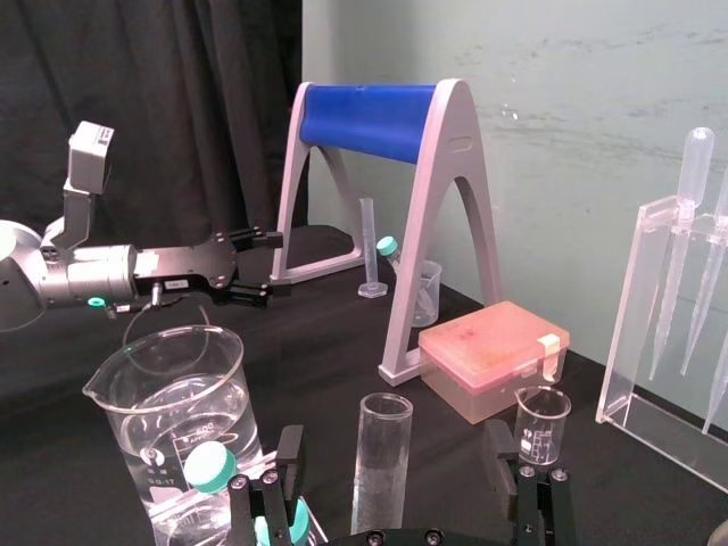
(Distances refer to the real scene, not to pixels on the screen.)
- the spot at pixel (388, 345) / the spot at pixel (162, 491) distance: 0.23 m
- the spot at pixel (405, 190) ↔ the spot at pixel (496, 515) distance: 0.88 m
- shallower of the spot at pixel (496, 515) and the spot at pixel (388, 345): the spot at pixel (496, 515)
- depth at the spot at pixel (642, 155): 0.61 m
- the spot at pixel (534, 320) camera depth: 0.43 m
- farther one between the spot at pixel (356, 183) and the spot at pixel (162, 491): the spot at pixel (356, 183)
